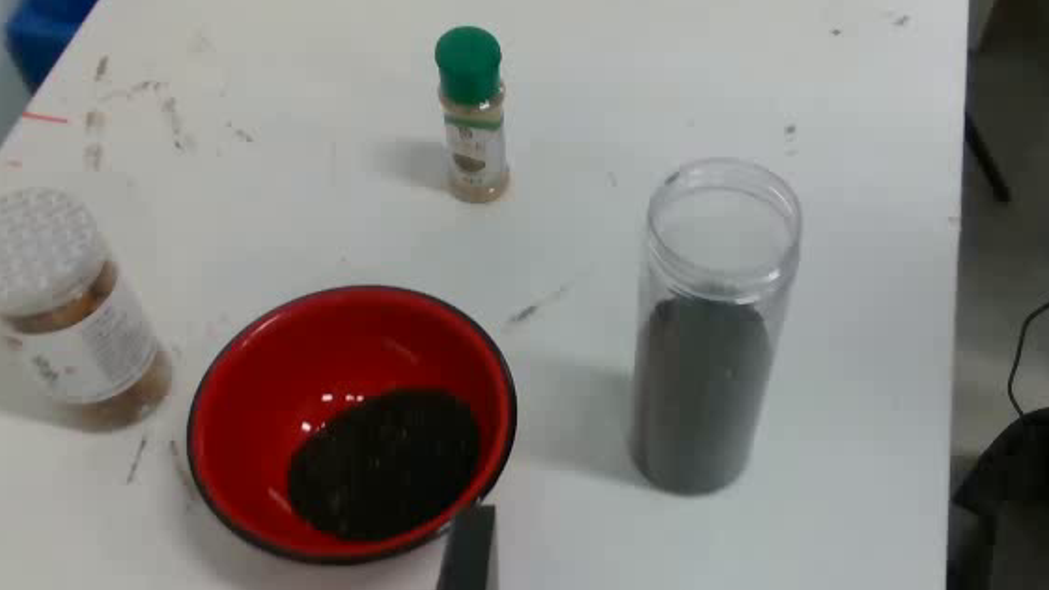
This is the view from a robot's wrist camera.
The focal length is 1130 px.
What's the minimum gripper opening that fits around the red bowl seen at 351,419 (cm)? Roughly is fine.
Maybe 16 centimetres.
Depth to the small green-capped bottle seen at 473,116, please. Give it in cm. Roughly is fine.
Roughly 63 centimetres from the viewpoint.
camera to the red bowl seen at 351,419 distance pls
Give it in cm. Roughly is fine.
It's 59 centimetres away.
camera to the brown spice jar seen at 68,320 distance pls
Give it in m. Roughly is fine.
Somewhere near 0.53 metres.
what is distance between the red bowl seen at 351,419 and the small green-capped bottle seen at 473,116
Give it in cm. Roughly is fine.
Around 18 centimetres.
